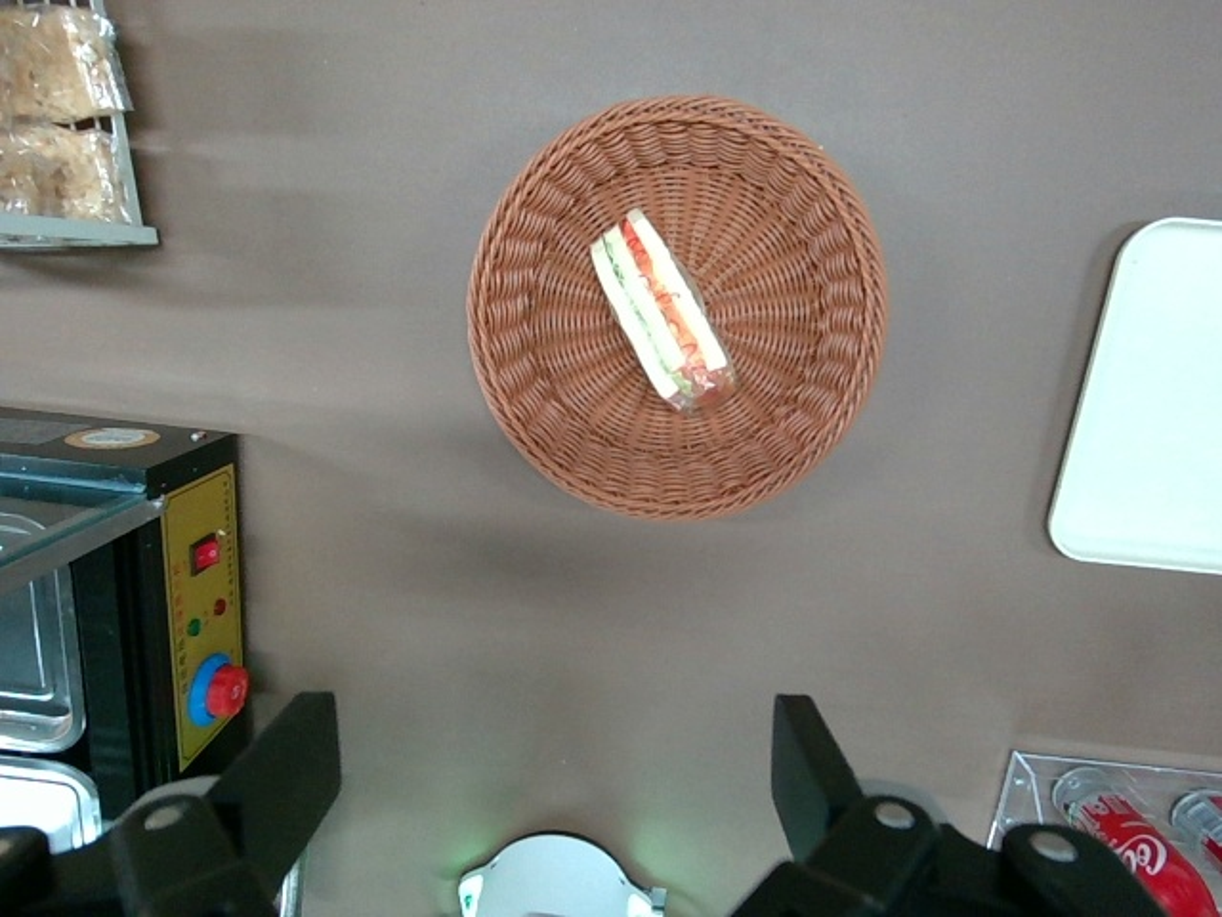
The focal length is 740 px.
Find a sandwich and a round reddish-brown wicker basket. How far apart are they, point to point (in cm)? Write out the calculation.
Sandwich: pixel (663, 316), depth ≈ 48.0 cm
Round reddish-brown wicker basket: pixel (556, 440), depth ≈ 57.0 cm
Difference across the image ≈ 10.8 cm
Depth difference = 57.0 - 48.0 = 9.0 cm
Distance = √(difference across the image² + depth difference²) = √(10.8² + 9.0²) = 14.1 cm
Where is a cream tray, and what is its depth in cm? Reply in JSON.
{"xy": [1156, 402], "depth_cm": 56.9}
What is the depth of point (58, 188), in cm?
53.2
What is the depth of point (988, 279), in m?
0.556
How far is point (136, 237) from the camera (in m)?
0.554
